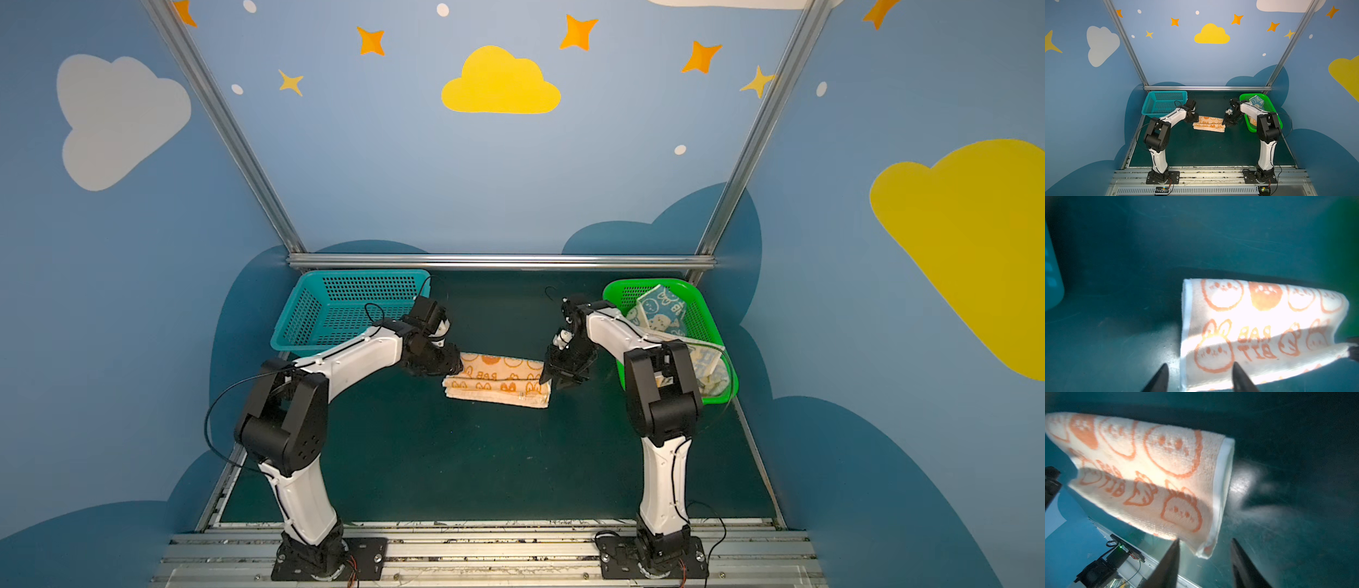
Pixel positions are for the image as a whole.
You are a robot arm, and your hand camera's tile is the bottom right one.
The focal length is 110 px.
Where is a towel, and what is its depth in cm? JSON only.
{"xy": [1164, 473], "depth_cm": 9.4}
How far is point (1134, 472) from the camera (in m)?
0.116
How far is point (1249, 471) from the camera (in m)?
0.083
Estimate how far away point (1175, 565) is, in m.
0.080
